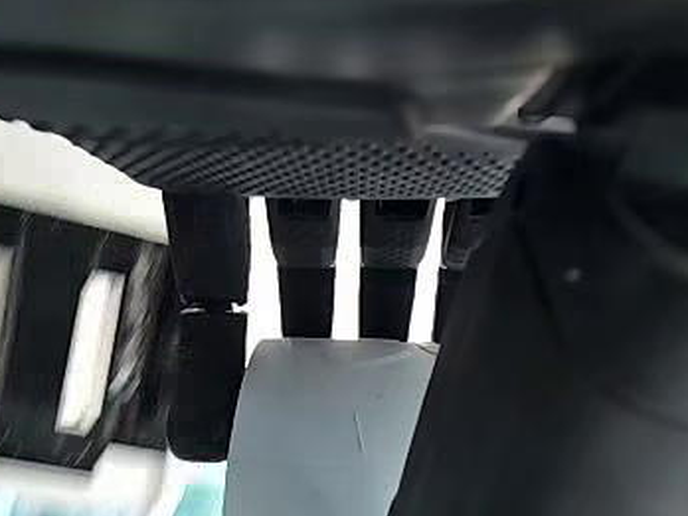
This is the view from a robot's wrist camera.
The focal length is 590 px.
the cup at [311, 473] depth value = 115mm.
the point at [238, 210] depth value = 134mm.
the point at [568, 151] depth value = 50mm.
